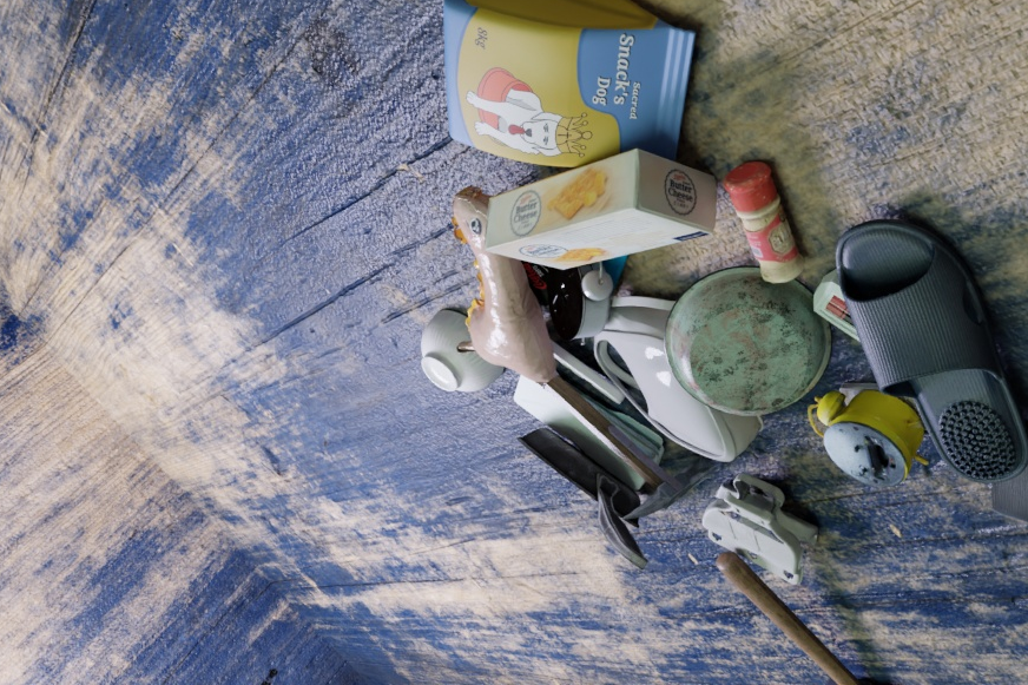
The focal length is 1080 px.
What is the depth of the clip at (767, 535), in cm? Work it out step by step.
Endpoints: (715, 492), (813, 544)
Physical span ≈ 12.6 cm
Span in the image = √((813 - 715)² + (544 - 492)²) = 111 px
Distance = focal length · physical span / span in the image = 1080 · 12.6 / 111 = 122.6 cm
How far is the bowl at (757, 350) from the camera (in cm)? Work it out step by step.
Endpoints: (664, 339), (831, 339)
Physical span ≈ 15.4 cm
Span in the image = 831 - 664 = 167 px
Distance = focal length · physical span / span in the image = 1080 · 15.4 / 167 = 99.6 cm
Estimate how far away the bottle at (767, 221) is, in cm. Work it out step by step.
Endpoints: (745, 162), (785, 282)
Physical span ≈ 11.1 cm
Span in the image = √((785 - 745)² + (282 - 162)²) = 126 px
Distance = focal length · physical span / span in the image = 1080 · 11.1 / 126 = 95.1 cm
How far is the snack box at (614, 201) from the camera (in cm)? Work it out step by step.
Endpoints: (484, 242), (715, 179)
Physical span ≈ 22.2 cm
Span in the image = √((715 - 484)² + (242 - 179)²) = 239 px
Distance = focal length · physical span / span in the image = 1080 · 22.2 / 239 = 100.3 cm
